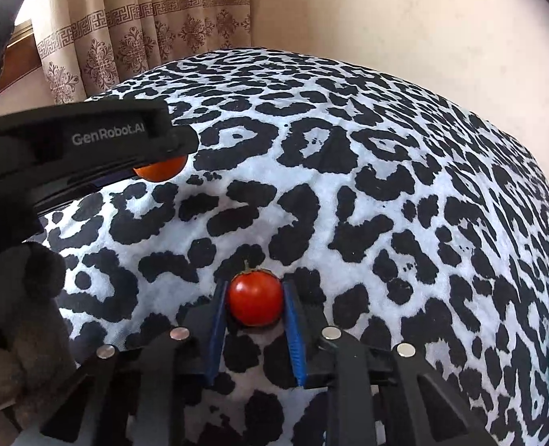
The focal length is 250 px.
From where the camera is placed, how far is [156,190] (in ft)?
0.562

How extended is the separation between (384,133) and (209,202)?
18.4cm

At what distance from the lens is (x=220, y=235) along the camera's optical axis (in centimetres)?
15.1

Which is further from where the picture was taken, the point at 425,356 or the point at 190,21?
the point at 190,21

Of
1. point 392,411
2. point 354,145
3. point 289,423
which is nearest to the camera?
point 392,411

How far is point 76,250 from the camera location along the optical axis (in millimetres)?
135

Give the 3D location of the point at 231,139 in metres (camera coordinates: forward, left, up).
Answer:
(0.208, 0.037, 0.074)

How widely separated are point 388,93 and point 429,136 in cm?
11.2

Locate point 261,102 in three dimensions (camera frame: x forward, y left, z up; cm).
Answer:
(24.7, 1.2, 13.1)

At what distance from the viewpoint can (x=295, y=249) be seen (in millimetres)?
148

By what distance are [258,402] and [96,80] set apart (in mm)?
690

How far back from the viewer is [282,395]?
9.7 centimetres

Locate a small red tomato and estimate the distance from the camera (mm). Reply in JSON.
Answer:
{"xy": [254, 299], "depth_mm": 107}

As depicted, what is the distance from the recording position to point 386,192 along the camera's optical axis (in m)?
0.176

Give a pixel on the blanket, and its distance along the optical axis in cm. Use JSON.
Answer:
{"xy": [375, 188], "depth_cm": 17.8}

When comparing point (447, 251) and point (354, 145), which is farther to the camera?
point (354, 145)

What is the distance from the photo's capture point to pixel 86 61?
372mm

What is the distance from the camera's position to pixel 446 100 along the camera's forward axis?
1.016 feet

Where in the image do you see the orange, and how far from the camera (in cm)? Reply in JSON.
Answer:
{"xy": [160, 170], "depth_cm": 13.4}
